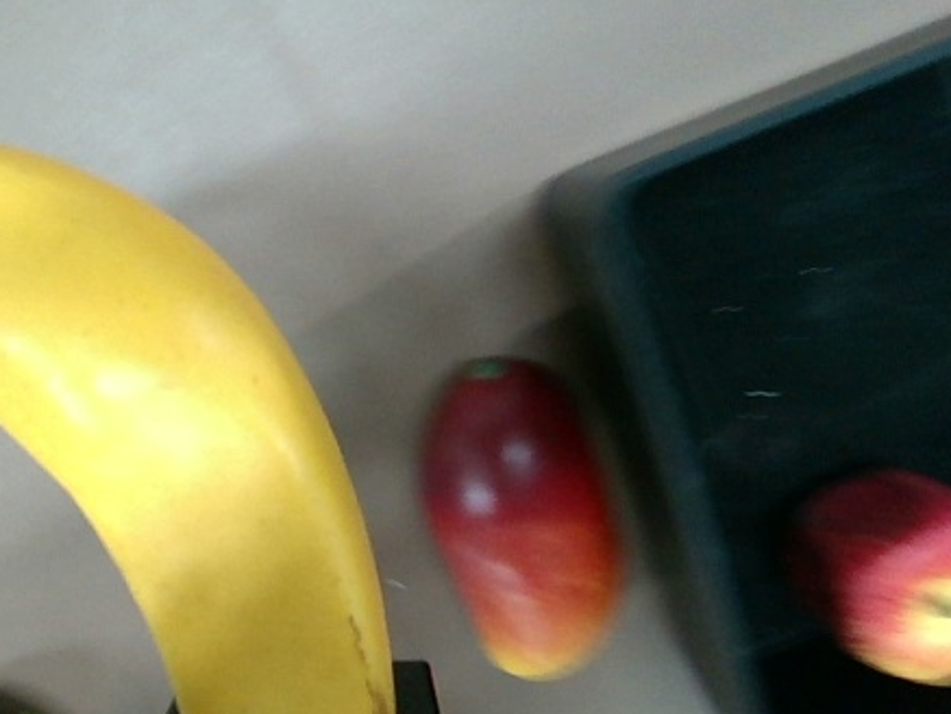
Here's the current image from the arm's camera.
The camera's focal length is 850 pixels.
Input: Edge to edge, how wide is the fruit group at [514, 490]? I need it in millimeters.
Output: 58
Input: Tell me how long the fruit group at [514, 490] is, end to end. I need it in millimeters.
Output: 113
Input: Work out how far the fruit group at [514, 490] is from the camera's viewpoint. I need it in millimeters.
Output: 268
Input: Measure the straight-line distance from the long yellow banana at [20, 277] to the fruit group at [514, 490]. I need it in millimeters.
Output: 191
